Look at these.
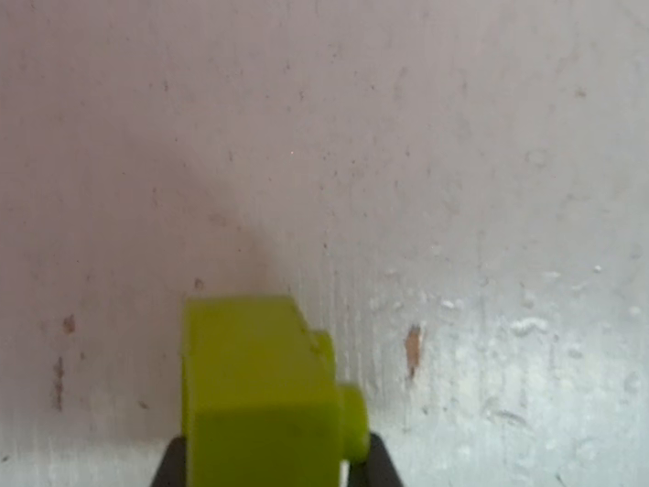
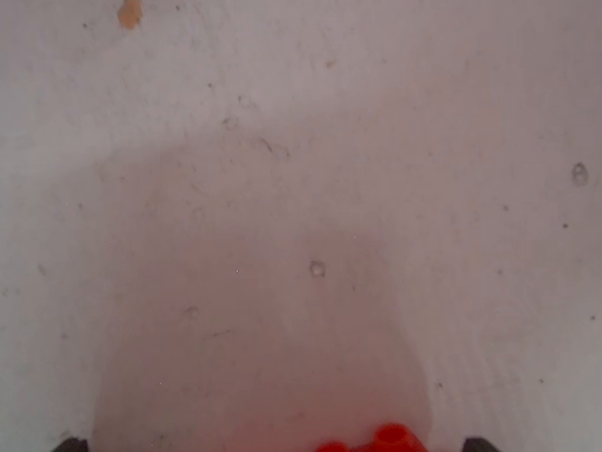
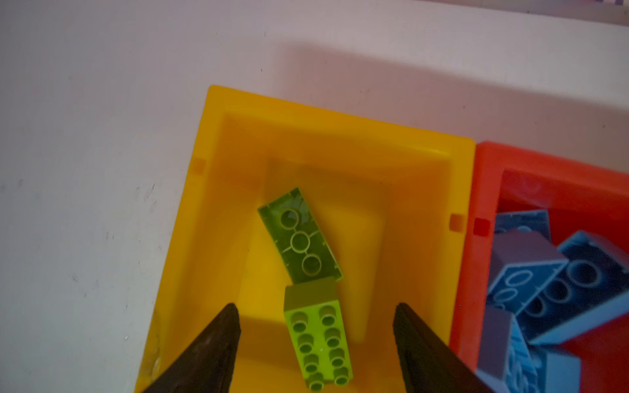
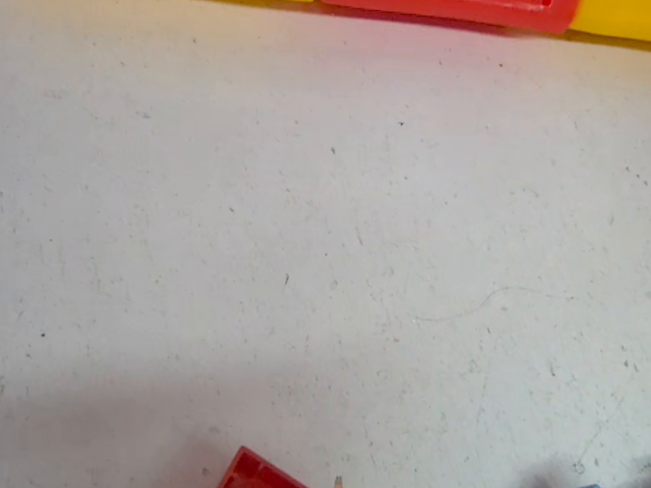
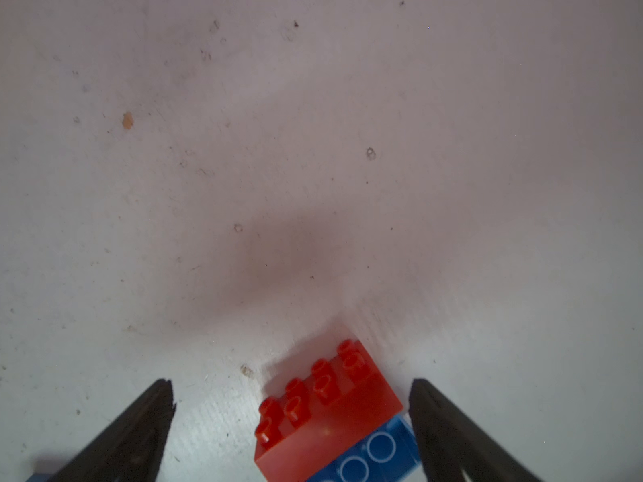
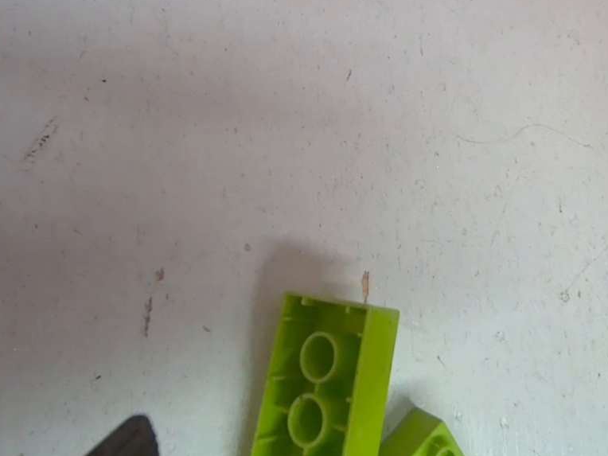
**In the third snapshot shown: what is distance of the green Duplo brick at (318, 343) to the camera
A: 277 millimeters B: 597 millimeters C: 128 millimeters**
C

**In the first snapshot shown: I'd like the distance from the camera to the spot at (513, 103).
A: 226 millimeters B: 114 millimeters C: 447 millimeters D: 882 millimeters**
B

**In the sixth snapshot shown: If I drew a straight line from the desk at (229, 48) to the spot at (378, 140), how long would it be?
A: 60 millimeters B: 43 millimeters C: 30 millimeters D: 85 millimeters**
A

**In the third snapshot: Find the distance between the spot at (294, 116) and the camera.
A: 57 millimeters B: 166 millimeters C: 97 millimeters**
C

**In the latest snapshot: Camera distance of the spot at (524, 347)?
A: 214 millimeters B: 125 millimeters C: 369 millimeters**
A

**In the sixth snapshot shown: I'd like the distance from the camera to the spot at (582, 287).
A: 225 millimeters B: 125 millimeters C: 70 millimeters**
A

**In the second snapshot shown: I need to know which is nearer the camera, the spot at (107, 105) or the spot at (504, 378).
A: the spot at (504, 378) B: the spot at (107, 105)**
B

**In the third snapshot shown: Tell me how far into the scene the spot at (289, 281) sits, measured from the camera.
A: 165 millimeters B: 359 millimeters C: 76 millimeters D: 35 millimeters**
A

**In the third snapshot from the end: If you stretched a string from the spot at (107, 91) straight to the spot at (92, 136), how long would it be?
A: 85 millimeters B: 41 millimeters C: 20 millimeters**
C

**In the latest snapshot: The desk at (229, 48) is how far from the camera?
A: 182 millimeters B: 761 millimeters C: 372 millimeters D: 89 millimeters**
A

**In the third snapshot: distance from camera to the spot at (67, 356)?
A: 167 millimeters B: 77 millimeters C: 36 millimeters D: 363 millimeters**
A

